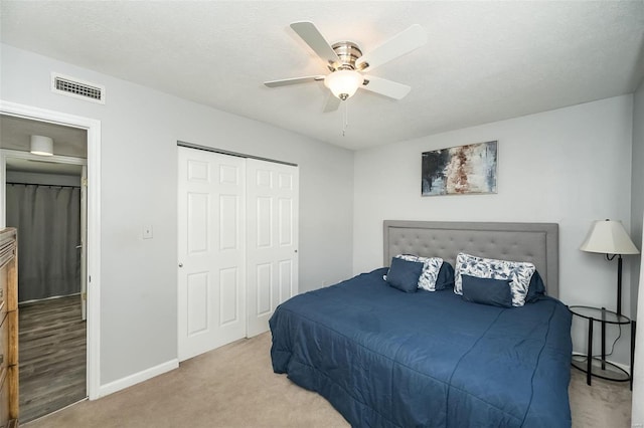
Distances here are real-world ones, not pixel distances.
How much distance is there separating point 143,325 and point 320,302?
4.97ft

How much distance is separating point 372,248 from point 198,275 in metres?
2.46

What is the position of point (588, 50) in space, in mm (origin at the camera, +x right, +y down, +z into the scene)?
(1689, -1037, 1772)

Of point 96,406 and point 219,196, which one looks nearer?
point 96,406

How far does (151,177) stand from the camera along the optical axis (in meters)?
2.42

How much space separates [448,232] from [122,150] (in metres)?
3.43

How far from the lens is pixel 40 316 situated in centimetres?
364

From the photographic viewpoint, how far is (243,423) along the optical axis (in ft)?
6.17

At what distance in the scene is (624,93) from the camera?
2414mm

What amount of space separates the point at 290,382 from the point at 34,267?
4.66m

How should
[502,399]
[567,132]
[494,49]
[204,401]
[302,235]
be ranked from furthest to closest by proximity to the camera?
[302,235], [567,132], [204,401], [494,49], [502,399]

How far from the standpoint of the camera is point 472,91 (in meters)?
2.38

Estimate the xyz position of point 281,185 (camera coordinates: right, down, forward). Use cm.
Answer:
(-51, -36, 348)

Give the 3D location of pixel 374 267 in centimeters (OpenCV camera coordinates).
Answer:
(79, 81, 418)

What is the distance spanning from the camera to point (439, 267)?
9.95 ft

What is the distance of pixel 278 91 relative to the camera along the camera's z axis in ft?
7.95

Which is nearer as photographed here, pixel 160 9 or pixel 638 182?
pixel 160 9

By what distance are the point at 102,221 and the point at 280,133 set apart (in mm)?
2022

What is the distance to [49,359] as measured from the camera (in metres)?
2.63

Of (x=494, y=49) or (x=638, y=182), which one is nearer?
(x=494, y=49)

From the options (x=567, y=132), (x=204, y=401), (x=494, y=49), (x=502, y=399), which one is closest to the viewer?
(x=502, y=399)

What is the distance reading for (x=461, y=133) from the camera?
3.34 m

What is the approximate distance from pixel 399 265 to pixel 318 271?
1.25 metres
